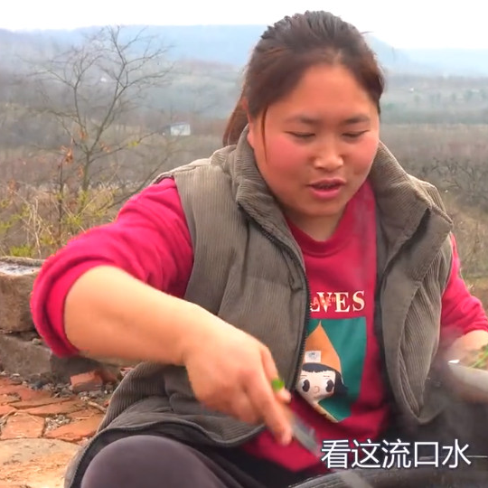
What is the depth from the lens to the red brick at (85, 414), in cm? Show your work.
Edge pixels: (68, 417), (101, 411)
True span parallel to the image plane ≈ 13.7 cm
Apparent span = sqrt((101 - 68)^2 + (417 - 411)^2) = 34 px
Focal length ≈ 780 px
Depth = focal length * true span / apparent span = 780 * 13.7 / 34 = 314.3 cm
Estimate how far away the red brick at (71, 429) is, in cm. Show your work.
Edge pixels: (46, 435), (101, 419)
True span parallel to the image plane ≈ 22.3 cm
Apparent span = sqrt((101 - 46)^2 + (435 - 419)^2) = 57 px
Depth = focal length * true span / apparent span = 780 * 22.3 / 57 = 305.2 cm
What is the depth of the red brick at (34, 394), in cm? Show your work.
Edge pixels: (17, 394), (51, 394)
True span parallel to the image plane ≈ 14.6 cm
Apparent span = 51 - 17 = 34 px
Depth = focal length * true span / apparent span = 780 * 14.6 / 34 = 334.9 cm
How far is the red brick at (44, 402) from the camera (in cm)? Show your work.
Edge pixels: (13, 406), (70, 397)
True span parallel to the image plane ≈ 24.5 cm
Apparent span = sqrt((70 - 13)^2 + (406 - 397)^2) = 58 px
Depth = focal length * true span / apparent span = 780 * 24.5 / 58 = 329.5 cm
